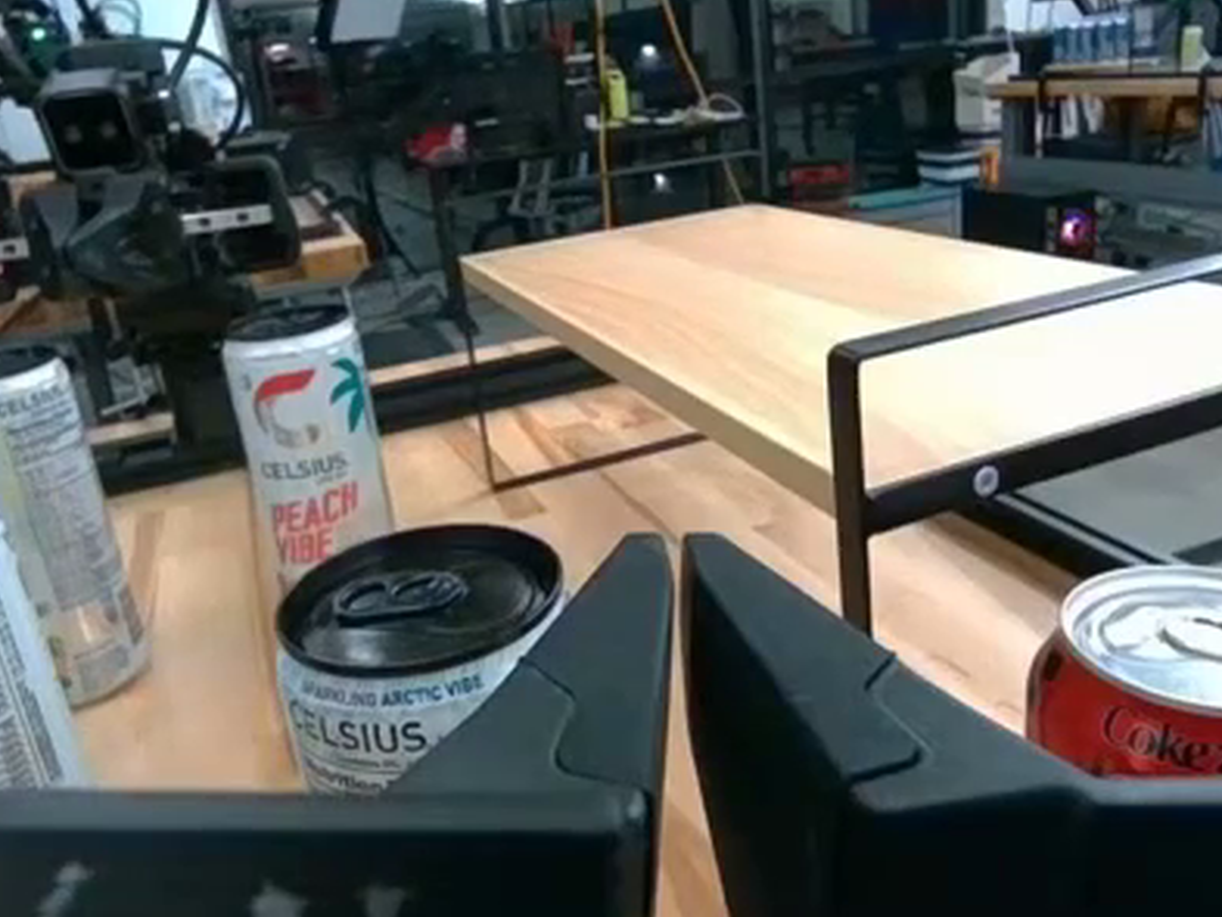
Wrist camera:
[request] Please estimate the real-world length of the black lid at <430, 595>, taking its longest visible dimension.
[reply] ~56 mm.
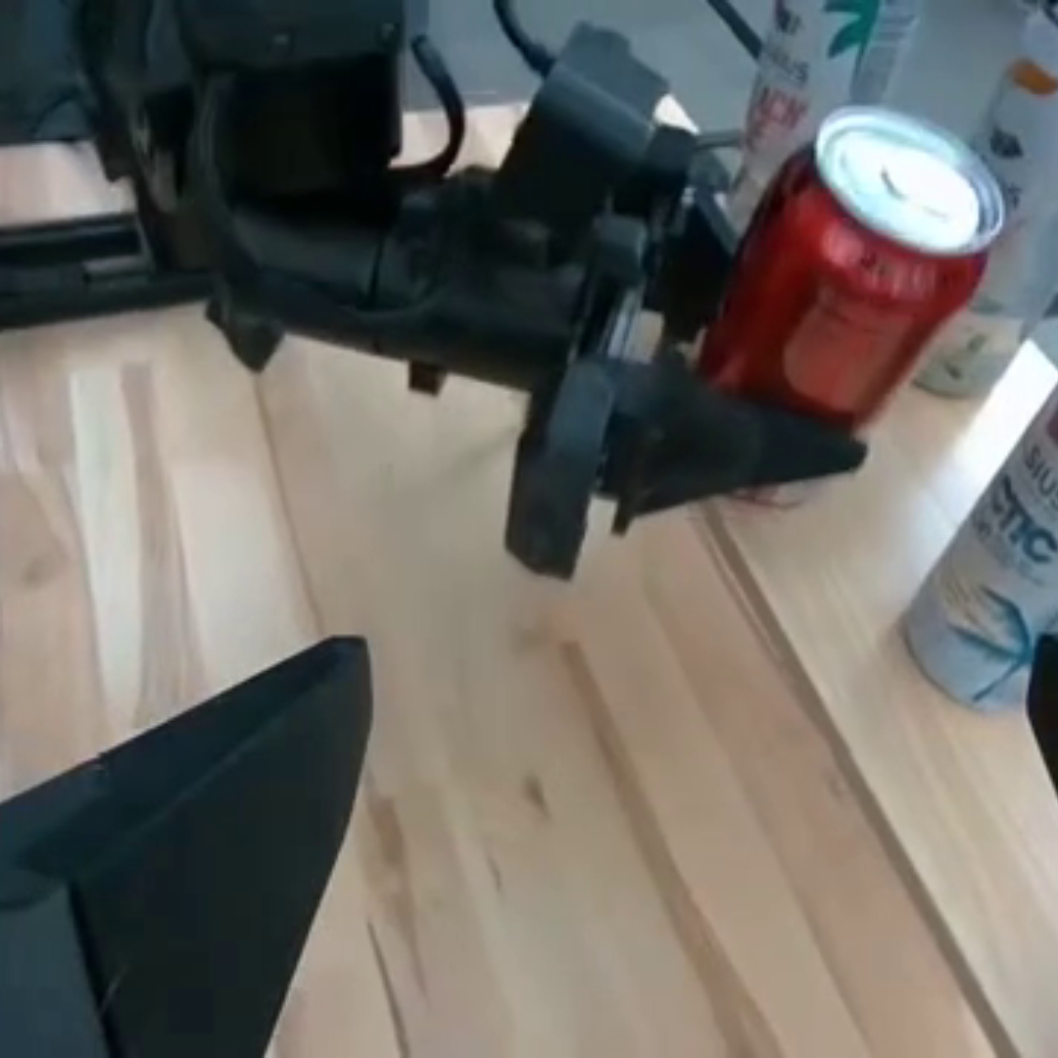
[request] Please estimate the real-world length of the red can, taking its longest visible dimension.
[reply] ~96 mm.
